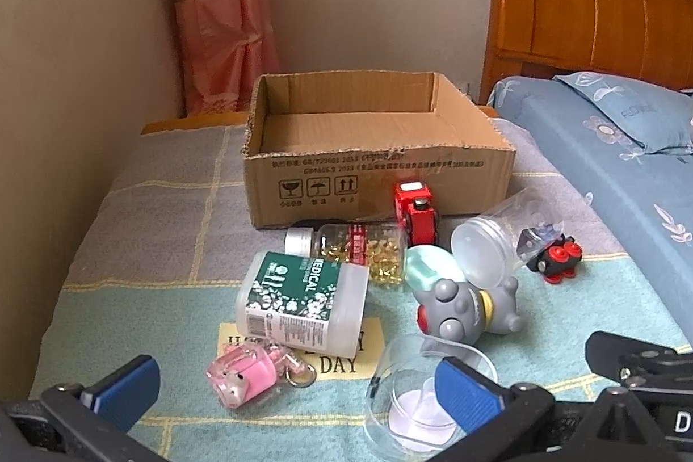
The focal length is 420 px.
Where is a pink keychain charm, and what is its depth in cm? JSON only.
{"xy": [247, 368], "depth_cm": 26.1}
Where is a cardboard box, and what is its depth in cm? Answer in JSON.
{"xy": [393, 135], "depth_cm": 50.9}
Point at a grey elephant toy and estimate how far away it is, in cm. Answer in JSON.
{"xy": [456, 312], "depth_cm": 26.7}
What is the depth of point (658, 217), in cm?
57.4
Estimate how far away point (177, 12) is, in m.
0.870
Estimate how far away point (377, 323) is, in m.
0.311
